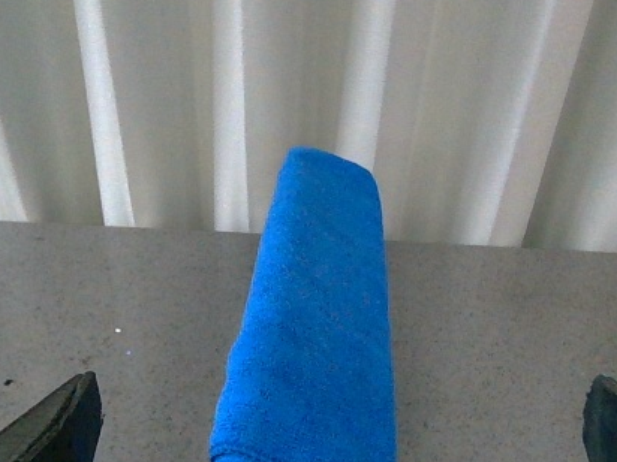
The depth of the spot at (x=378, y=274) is 17.4 in.
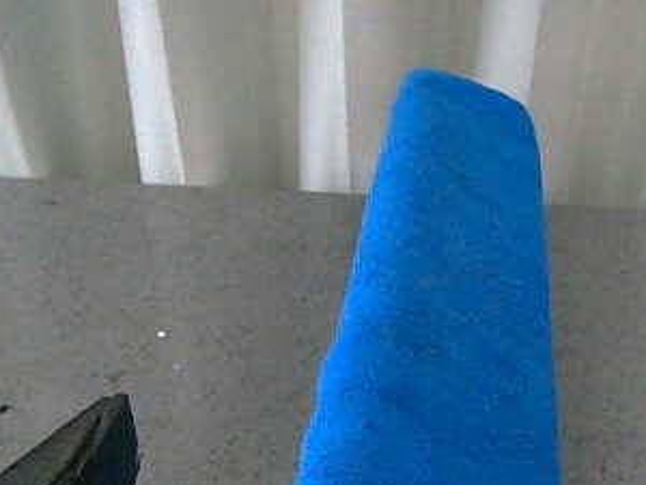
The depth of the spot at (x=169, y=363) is 21.7 in.
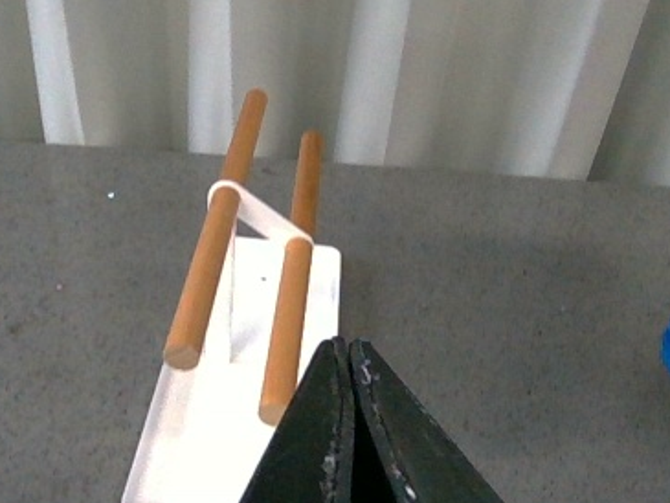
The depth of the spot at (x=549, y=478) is 16.7 in.
